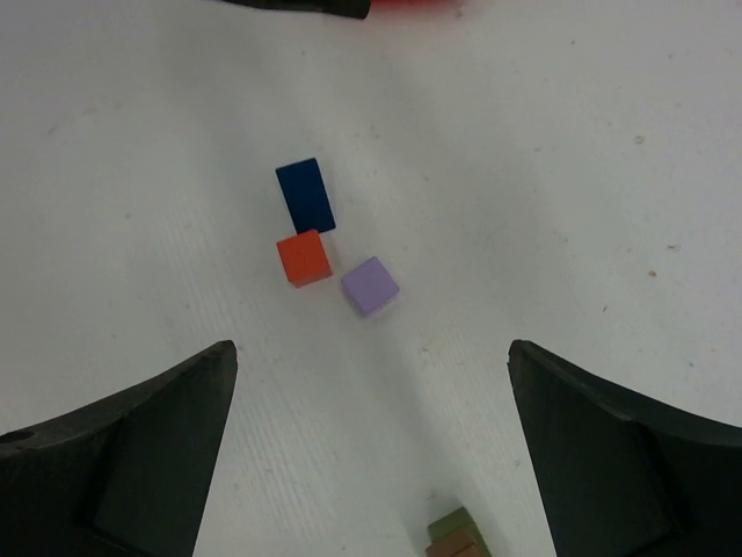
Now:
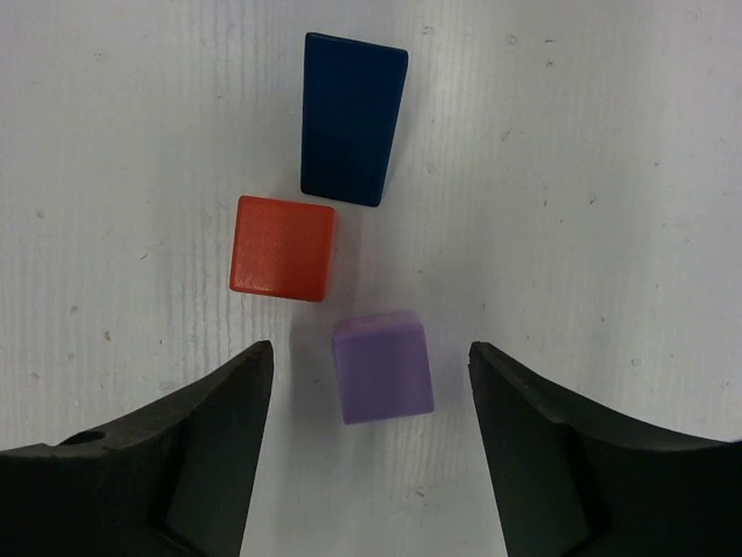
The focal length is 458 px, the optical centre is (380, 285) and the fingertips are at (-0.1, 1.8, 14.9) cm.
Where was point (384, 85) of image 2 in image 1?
[313, 174]
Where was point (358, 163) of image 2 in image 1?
[318, 211]
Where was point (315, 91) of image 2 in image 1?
[288, 189]
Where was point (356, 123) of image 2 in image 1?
[309, 195]
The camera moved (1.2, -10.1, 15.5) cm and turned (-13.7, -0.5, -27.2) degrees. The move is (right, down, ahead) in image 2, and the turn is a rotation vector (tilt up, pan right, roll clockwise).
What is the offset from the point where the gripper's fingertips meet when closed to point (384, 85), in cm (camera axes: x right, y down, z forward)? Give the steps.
In image 1: (313, 174)
Lens distortion: small
With the camera's turn undone = (313, 174) rotated by (13.7, 0.5, 27.2) degrees = (402, 33)
Shift in y = 33 - 85 = -52 px
Pixels from centre = 33 - 285 = -252 px
Depth = (focal length · move down - pixels from centre · move ahead) / shift = (458 · (-10.1) - (-252) · 15.5) / (-52) = (-4625.8 - (-3906)) / (-52) = -719.8 / (-52) = 13.8 cm
Right of the camera = (x - centre x) · depth / focal length = (384 - 380) · 13.8 / 458 = 0.1 cm
Down from the camera = (y - centre y) · depth / focal length = (85 - 285) · 13.8 / 458 = -6.0 cm
Offset = (right, down, depth) - fingertips = (0.1, -6.0, 13.8) - (-0.1, 1.8, 14.9) = (0.2, -7.8, -1.1) cm
Would the fingertips close on that exact spot? no
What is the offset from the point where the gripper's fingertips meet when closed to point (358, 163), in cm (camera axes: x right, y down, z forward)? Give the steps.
In image 1: (318, 211)
Lens distortion: small
With the camera's turn undone = (318, 211) rotated by (13.7, 0.5, 27.2) degrees = (388, 75)
Shift in y = 75 - 163 = -88 px
Pixels from centre = 75 - 285 = -210 px
Depth = (focal length · move down - pixels from centre · move ahead) / shift = (458 · (-10.1) - (-210) · 15.5) / (-88) = (-4625.8 - (-3255)) / (-88) = -1370.8 / (-88) = 15.6 cm
Right of the camera = (x - centre x) · depth / focal length = (358 - 380) · 15.6 / 458 = -0.7 cm
Down from the camera = (y - centre y) · depth / focal length = (163 - 285) · 15.6 / 458 = -4.2 cm
Offset = (right, down, depth) - fingertips = (-0.7, -4.2, 15.6) - (-0.1, 1.8, 14.9) = (-0.6, -6.0, 0.7) cm
Would the fingertips close on that exact spot? no
